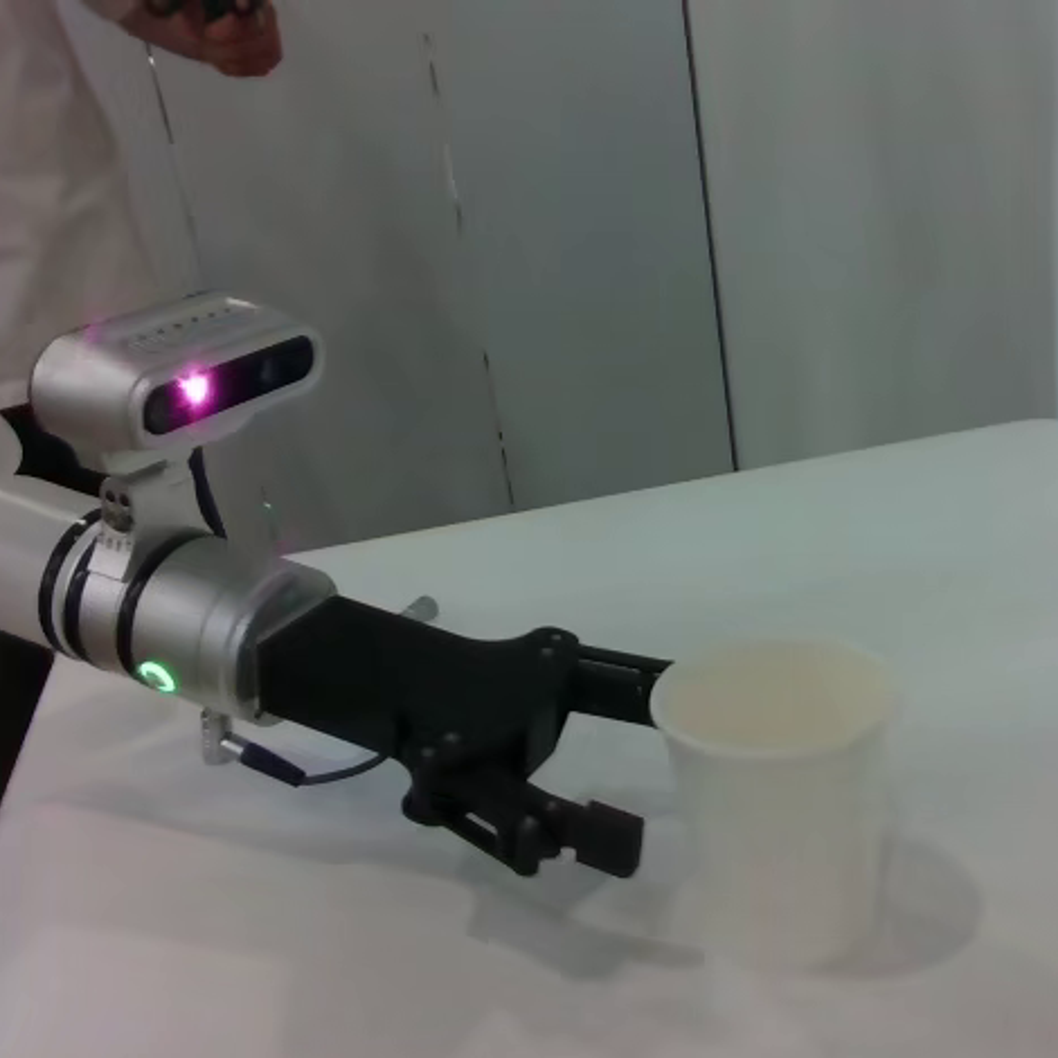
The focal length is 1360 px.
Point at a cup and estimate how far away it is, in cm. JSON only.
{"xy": [773, 725], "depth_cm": 43.0}
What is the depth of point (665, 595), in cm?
68.2
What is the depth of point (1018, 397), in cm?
112.7
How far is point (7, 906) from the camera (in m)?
0.482
